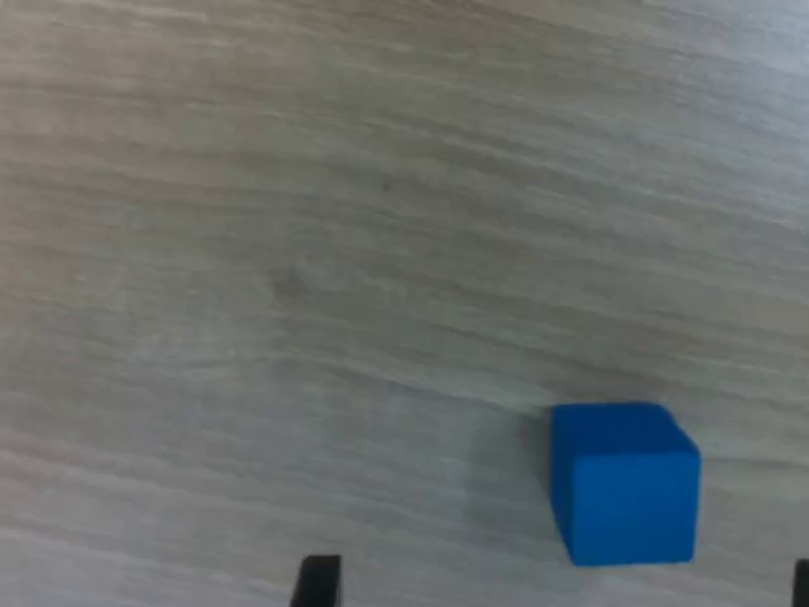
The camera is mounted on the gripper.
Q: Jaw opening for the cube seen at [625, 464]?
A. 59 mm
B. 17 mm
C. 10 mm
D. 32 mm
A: D
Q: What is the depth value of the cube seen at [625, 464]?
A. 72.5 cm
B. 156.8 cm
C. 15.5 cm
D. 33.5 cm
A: C
